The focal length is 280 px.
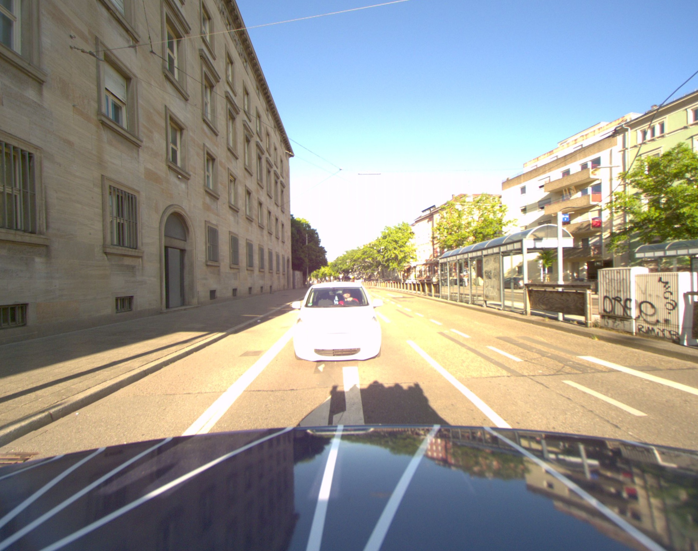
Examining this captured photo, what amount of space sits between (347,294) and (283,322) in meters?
5.50

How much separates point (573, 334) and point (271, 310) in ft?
40.7

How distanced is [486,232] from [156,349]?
4718 centimetres

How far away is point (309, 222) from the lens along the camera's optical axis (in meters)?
61.4

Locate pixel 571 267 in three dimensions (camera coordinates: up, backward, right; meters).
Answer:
(0.93, -34.54, 26.22)

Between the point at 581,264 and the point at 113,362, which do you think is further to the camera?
the point at 581,264

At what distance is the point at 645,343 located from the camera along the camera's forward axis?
19.5ft

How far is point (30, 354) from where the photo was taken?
587 centimetres

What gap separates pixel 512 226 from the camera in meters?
40.0

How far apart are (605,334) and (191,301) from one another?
1551 cm

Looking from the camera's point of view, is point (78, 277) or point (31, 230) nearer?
point (31, 230)

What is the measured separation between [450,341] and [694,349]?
422 centimetres

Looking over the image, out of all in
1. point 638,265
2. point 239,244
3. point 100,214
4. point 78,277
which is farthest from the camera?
point 638,265

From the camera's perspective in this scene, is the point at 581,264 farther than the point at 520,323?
Yes

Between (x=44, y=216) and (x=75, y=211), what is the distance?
0.94 meters

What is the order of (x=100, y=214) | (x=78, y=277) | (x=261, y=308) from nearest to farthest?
(x=78, y=277) < (x=100, y=214) < (x=261, y=308)

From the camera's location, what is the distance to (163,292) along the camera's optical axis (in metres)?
11.5

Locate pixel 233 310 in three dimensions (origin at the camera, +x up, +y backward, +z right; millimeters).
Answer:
(-1811, -14360, -5980)

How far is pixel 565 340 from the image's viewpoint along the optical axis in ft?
23.5

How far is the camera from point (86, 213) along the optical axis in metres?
8.15

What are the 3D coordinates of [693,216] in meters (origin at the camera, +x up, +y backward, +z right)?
(3.78, -19.37, 22.34)

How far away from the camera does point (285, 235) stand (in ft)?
122

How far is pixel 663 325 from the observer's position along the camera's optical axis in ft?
18.5
